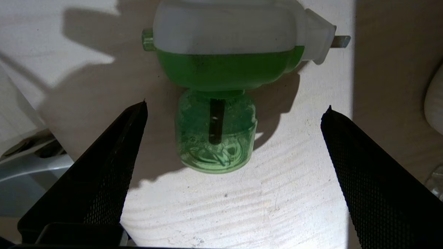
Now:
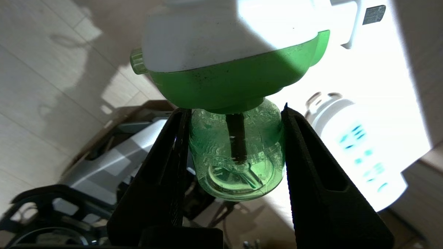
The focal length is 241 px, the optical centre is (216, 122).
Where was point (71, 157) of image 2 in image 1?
[25, 137]
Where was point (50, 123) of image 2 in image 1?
[14, 98]
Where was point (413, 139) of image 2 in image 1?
out of view
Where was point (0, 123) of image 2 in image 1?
out of view
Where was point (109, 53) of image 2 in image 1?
hidden
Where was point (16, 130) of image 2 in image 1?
out of view
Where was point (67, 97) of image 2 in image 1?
hidden
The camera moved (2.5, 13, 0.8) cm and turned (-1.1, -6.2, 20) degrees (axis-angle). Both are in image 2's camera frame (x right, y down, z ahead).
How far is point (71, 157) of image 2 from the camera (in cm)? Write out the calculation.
Match in image 1: (25, 137)
Lens distortion: small
Corrected for the turn = (25, 137) rotated by (1.1, 6.2, -20) degrees = (79, 187)
Shift in y = 187 - 157 = 30 px
Pixels from centre = 187 - 122 = 65 px
Depth = (focal length · move down - pixels from centre · move ahead) / shift = (241 · 13 - 65 · 0.8) / 30 = (3133 - 52) / 30 = 3081 / 30 = 102.7 cm
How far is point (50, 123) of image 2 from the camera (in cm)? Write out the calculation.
Match in image 1: (14, 98)
Lens distortion: small
Corrected for the turn = (14, 98) rotated by (1.1, 6.2, -20) degrees = (57, 156)
Shift in y = 156 - 123 = 33 px
Pixels from centre = 156 - 122 = 34 px
Depth = (focal length · move down - pixels from centre · move ahead) / shift = (241 · 13 - 34 · 0.8) / 33 = (3133 - 27.2) / 33 = 3105.8 / 33 = 94.1 cm
